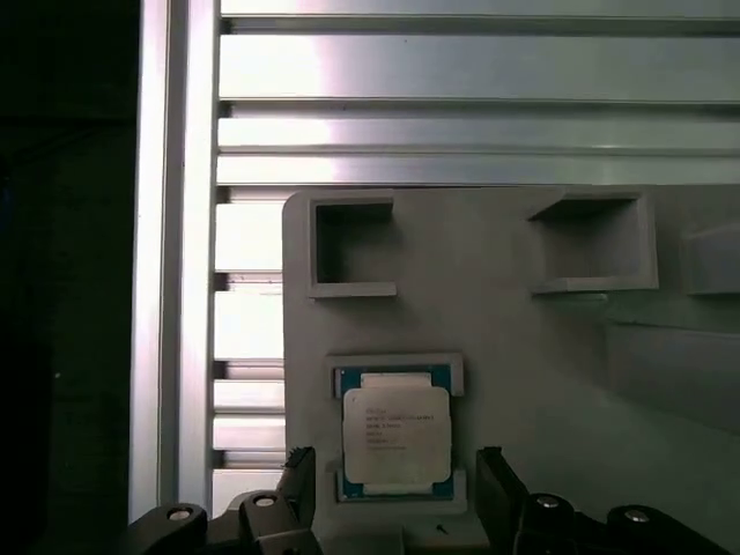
Prompt: Quick one: depth of the cpu at pixel (396, 431) (cm)? Answer in JSON.
Response: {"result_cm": 18.3}

Prompt: Need depth of the fixture plate at pixel (520, 335) from the camera. I need it in cm. Answer in JSON.
Response: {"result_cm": 20.0}

Prompt: Which is closer: the point at (404, 414), the point at (232, 97)? Answer in JSON.
Response: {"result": "point at (404, 414)"}

Prompt: Please tell me the depth of the point at (221, 123) as seen from the camera. I need it in cm. Answer in JSON.
Response: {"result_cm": 21.2}

Prompt: Please report the distance between the lens and the point at (53, 28). I need it in cm. Answer in JSON.
Response: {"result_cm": 105.6}

Prompt: How far is the point at (232, 97) from the fixture plate at pixel (520, 335) (cm)? Answer in JSON.
Response: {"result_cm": 17.0}

